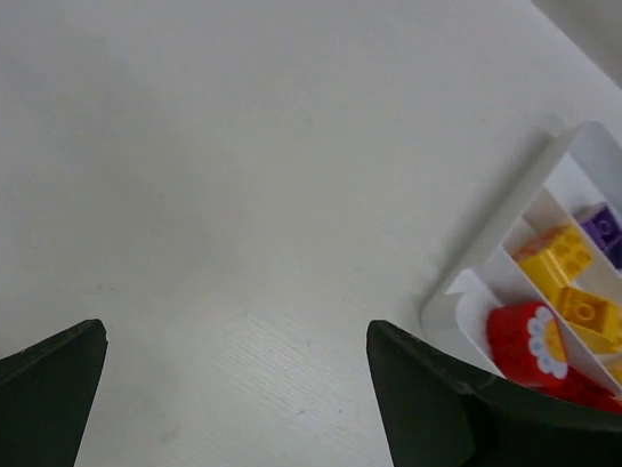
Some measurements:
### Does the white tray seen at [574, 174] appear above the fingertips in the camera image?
Yes.

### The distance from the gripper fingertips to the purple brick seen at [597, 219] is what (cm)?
39.9cm away.

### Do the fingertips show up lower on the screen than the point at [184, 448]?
No.

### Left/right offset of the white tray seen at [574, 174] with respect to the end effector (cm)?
Maybe 30.9cm right.

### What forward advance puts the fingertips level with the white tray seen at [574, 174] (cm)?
The white tray seen at [574, 174] is 26.3cm ahead.

